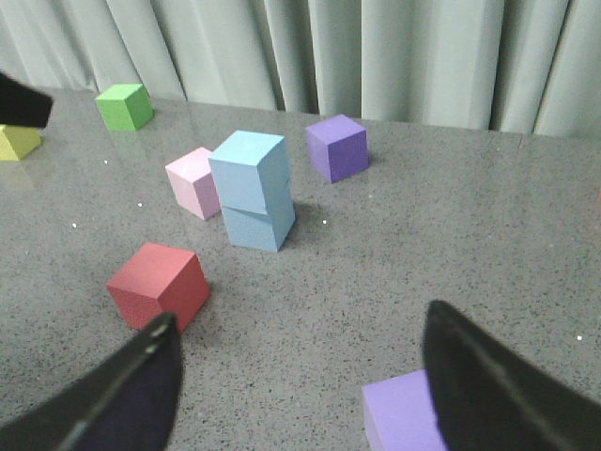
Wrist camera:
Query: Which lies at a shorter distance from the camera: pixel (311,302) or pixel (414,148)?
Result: Pixel (311,302)
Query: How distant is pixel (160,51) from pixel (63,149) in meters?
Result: 0.246m
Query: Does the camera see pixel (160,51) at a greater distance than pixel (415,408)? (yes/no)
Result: Yes
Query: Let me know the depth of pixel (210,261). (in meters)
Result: 0.527m
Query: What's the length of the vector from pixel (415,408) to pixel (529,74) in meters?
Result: 0.497m
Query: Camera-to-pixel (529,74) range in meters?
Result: 0.614m
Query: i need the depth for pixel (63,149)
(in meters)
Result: 0.799m
